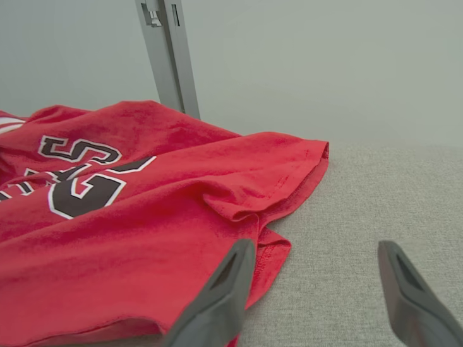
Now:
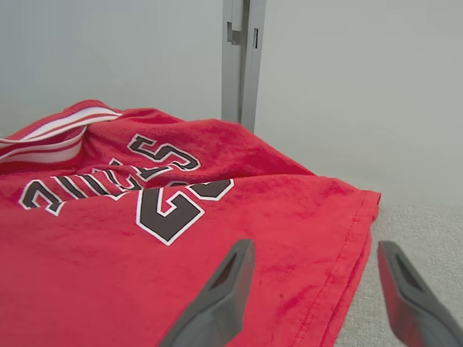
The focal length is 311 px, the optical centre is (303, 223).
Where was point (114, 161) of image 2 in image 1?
[29, 171]
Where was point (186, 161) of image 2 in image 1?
[106, 154]
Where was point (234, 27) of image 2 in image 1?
[150, 8]
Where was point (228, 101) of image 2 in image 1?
[163, 84]
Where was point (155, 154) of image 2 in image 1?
[70, 154]
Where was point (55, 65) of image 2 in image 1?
out of view
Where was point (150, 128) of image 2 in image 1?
[56, 126]
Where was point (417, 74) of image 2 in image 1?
[355, 20]
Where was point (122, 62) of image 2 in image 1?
[44, 72]
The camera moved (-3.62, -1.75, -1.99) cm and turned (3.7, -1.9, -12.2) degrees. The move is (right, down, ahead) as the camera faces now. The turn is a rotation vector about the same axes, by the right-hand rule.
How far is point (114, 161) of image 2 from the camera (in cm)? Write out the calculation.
Match in image 1: (29, 171)
Lens distortion: too large to triangulate
Depth by eye ≈ 29.7 cm
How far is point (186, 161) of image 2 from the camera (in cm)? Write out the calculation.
Match in image 1: (106, 154)
Lens distortion: small
Without the rotation = (106, 154) rotated by (-3.7, 1.9, 12.2) degrees = (139, 138)
Disparity in x = 139 - 186 = -47 px
Pixels from centre = 139 - 303 = -164 px
Depth = (focal length · move right - pixels from centre · move ahead) / disparity = (311 · (-3.62) - (-164) · (-1.99)) / (-47) = (-1125.82 - 326.36) / (-47) = -1452.18 / (-47) = 30.9 cm
